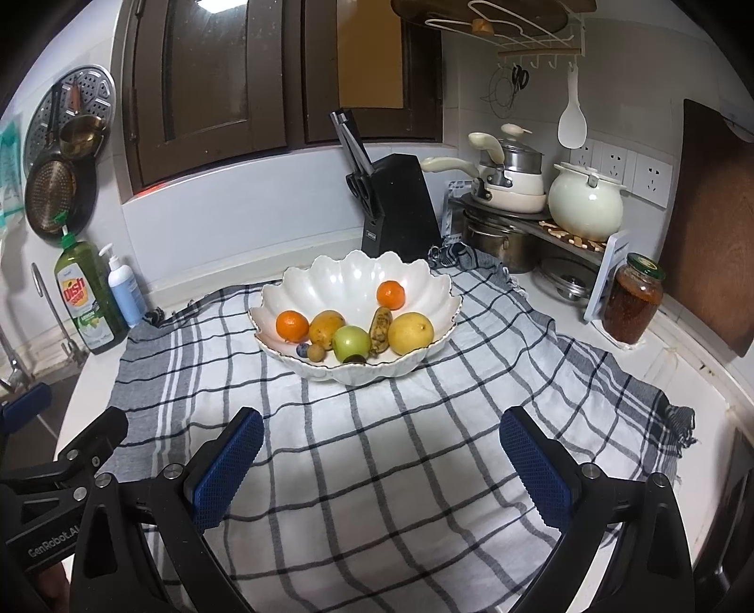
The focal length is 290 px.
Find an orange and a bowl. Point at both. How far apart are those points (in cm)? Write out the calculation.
Orange: pixel (291, 324), depth ≈ 37.5 cm
Bowl: pixel (344, 286), depth ≈ 49.6 cm
Offset in the image plane ≈ 8.6 cm
Depth offset = 49.6 − 37.5 = 12.1 cm
Total distance = √(offset in the image plane² + depth offset²) = √(8.6² + 12.1²) = 14.8 cm
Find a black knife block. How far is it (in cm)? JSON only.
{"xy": [401, 224], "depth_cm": 54.6}
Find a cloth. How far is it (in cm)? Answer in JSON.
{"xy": [383, 494], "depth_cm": 23.7}
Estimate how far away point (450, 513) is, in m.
0.22
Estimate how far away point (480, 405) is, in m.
0.32
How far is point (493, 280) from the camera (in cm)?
53.6
